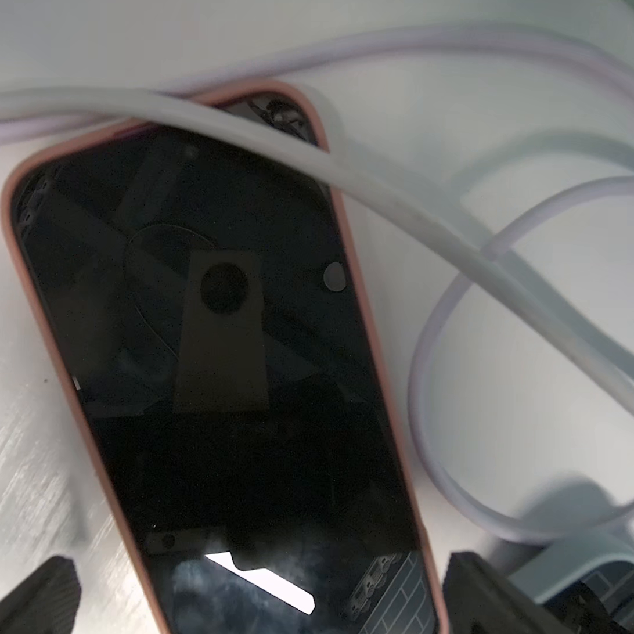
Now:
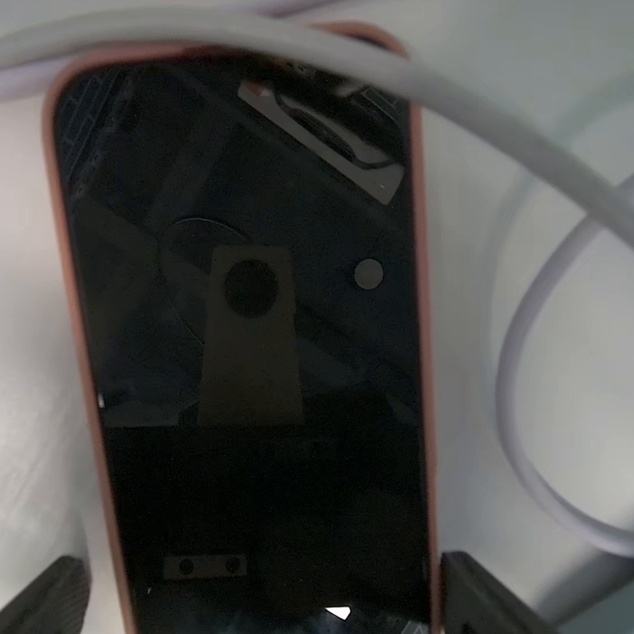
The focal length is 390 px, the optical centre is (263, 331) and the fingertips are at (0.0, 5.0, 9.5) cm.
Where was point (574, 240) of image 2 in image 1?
[461, 281]
